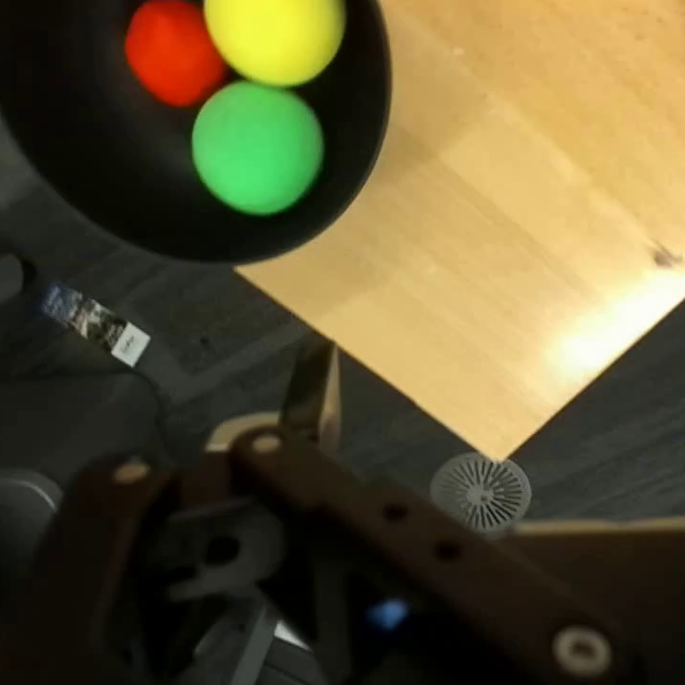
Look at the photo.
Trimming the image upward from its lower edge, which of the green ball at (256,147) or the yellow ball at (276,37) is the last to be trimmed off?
the yellow ball
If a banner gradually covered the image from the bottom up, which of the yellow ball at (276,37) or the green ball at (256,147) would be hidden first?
the green ball
